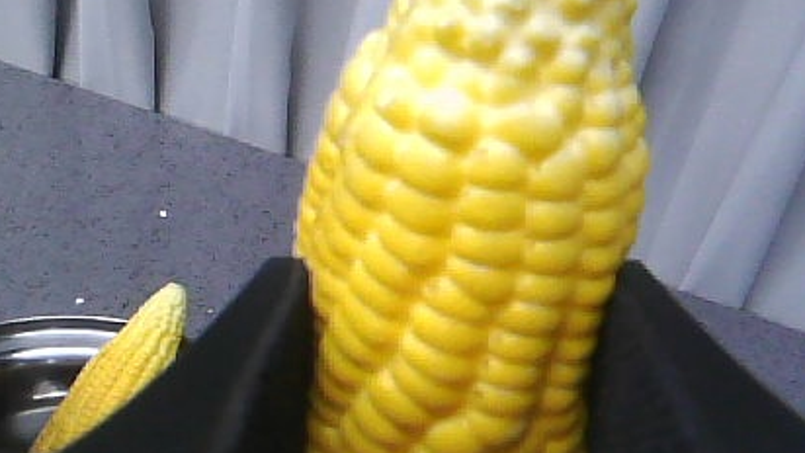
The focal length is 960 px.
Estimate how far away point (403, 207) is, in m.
0.10
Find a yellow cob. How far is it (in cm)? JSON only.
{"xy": [471, 202], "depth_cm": 9.7}
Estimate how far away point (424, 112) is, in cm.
9.8
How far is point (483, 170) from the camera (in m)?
0.10
